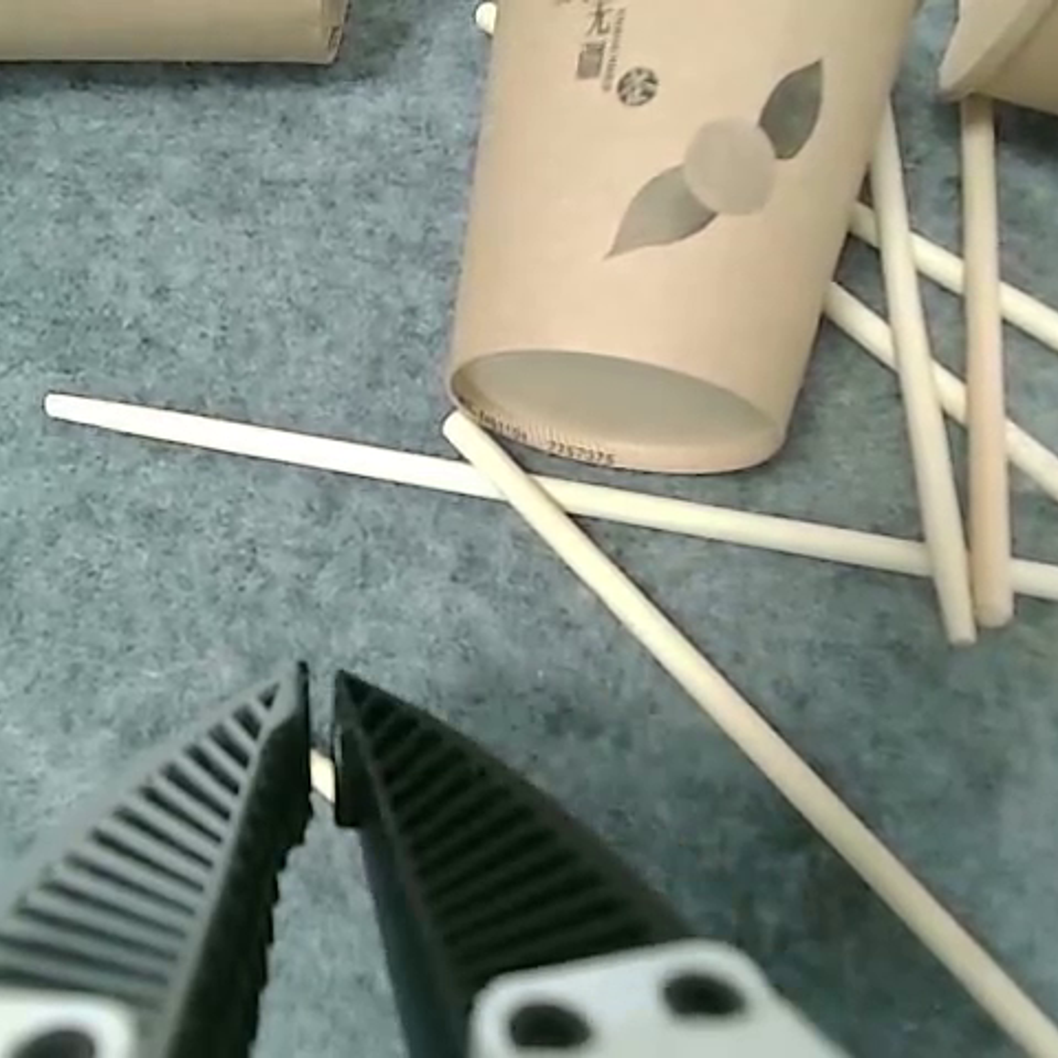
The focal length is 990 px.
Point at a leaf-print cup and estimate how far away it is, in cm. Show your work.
Location: (679, 219)
Opposite edges: (474, 191), (841, 245)
Span in the image = √((841 − 474)² + (245 − 191)²) = 371 px
Actual span ≈ 5.2 cm
Distance from the camera = focal length × actual span / span in the image = 990 × 5.2 / 371 = 13.9 cm
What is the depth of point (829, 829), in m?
0.145
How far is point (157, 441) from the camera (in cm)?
18.1
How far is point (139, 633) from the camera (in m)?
0.168
